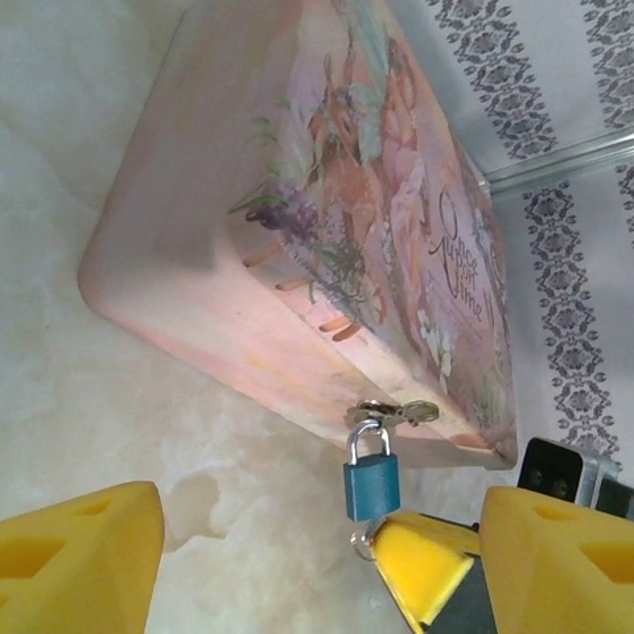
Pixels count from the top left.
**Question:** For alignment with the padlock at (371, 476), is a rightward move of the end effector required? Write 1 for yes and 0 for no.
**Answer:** 1

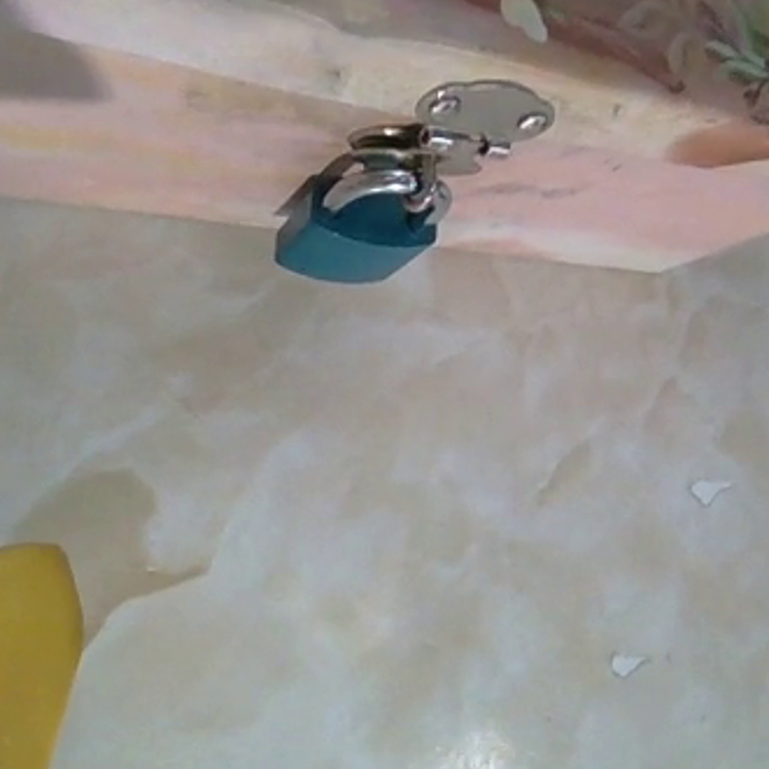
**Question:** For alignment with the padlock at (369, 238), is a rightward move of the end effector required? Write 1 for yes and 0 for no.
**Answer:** 0

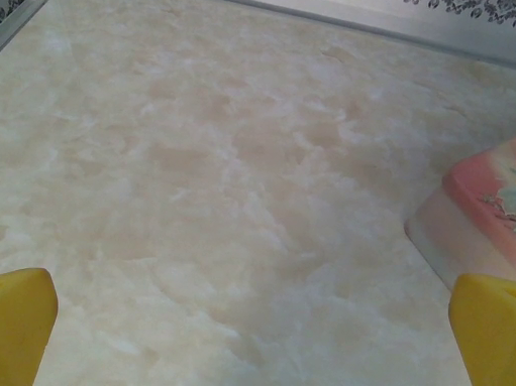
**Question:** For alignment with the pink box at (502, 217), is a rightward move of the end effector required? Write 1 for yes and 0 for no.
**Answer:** 1

